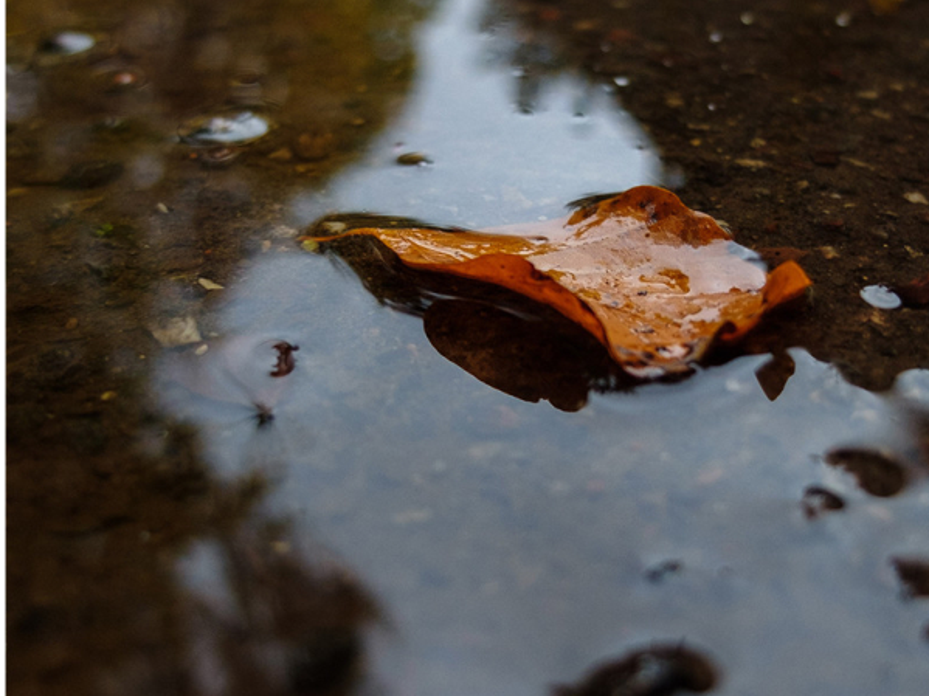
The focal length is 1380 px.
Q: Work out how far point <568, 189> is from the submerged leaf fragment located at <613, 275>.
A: 4.3 cm
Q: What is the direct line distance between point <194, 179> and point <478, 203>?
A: 5.8 cm
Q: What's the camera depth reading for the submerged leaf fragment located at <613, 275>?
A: 23.0 cm
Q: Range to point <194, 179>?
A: 27.3 cm
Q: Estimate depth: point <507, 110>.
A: 29.8 cm
